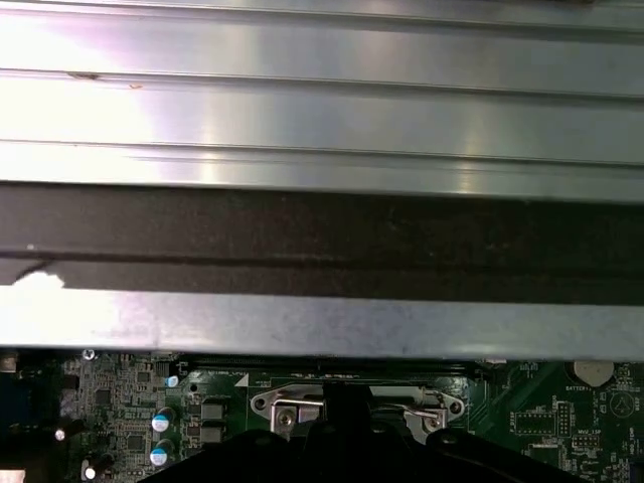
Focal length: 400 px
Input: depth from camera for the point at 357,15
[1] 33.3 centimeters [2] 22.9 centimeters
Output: [2] 22.9 centimeters
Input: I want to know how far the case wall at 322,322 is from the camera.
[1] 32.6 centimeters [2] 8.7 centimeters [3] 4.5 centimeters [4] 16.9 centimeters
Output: [3] 4.5 centimeters
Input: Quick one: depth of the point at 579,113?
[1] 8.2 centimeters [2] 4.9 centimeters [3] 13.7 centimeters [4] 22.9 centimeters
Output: [4] 22.9 centimeters
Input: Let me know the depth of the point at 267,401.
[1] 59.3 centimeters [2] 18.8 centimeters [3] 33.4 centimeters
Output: [2] 18.8 centimeters
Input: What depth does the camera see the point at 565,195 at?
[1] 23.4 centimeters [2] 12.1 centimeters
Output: [1] 23.4 centimeters
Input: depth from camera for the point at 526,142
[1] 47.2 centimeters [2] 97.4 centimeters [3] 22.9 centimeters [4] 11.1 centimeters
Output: [3] 22.9 centimeters
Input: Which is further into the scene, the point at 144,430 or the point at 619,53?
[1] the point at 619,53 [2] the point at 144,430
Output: [1] the point at 619,53
